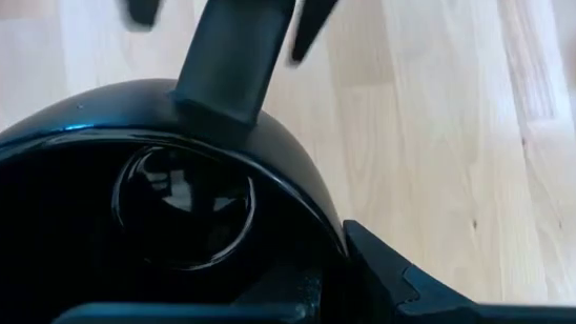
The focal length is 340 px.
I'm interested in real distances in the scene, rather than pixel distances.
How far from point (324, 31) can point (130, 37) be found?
14.1 cm

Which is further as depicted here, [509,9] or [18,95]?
[509,9]

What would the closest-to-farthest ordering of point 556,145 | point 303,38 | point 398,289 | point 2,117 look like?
point 398,289
point 303,38
point 2,117
point 556,145

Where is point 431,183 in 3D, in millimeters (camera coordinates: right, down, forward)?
(107, 16, 250)

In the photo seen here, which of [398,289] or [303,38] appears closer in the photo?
[398,289]

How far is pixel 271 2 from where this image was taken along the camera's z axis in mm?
90

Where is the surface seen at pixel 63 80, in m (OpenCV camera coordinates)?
(-0.158, -0.057, 0.244)

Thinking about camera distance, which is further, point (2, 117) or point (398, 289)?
point (2, 117)

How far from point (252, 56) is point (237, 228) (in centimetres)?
7.6

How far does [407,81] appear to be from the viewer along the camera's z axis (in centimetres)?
25.8

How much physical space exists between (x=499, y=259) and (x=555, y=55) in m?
0.171

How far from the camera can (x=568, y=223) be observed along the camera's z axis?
25.3 cm

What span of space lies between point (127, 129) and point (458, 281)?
25.4cm

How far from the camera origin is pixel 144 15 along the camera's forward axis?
0.098 metres

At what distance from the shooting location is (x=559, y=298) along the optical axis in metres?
0.246

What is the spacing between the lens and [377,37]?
0.261 metres

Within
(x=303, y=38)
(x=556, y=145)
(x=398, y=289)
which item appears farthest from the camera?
(x=556, y=145)

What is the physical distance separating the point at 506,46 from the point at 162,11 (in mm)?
267

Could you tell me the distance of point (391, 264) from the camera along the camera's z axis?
0.072 meters

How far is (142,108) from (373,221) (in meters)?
0.200

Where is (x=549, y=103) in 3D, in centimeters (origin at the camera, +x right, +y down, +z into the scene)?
(20.8, -4.7, 26.4)

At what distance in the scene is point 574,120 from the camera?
26.4 centimetres

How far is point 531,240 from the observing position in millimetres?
250
